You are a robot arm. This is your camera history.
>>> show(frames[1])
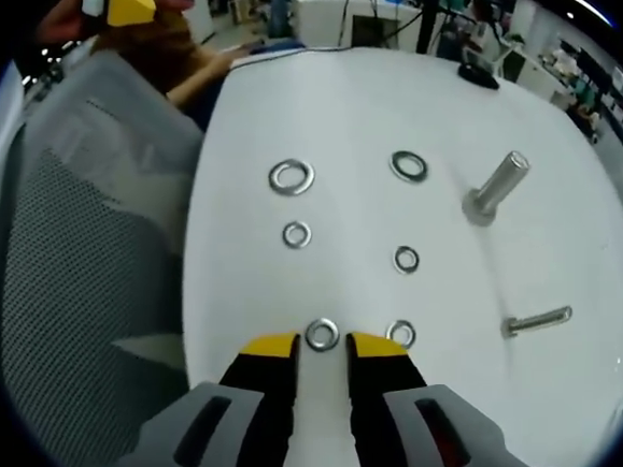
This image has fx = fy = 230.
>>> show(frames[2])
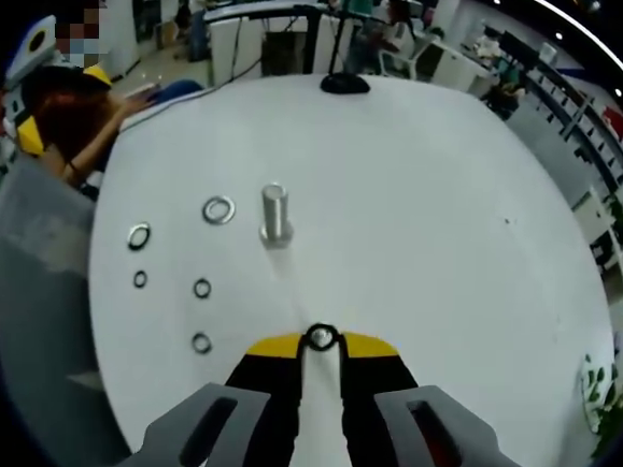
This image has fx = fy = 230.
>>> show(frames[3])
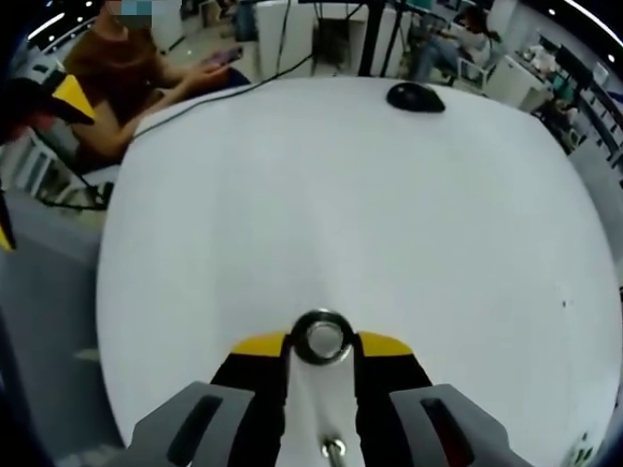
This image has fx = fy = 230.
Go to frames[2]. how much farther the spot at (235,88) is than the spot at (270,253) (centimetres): 17
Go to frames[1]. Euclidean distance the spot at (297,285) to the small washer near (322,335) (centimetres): 3
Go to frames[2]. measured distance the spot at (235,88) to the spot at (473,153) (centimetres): 52
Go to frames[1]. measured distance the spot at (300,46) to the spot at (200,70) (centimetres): 28
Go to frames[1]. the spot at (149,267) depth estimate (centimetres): 15
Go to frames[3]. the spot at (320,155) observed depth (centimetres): 24
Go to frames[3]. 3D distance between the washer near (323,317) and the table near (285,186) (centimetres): 14
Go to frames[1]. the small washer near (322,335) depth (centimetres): 12
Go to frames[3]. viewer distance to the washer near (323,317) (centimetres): 13
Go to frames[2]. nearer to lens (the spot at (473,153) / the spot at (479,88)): spot at (473,153)
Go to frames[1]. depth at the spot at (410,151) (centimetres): 19
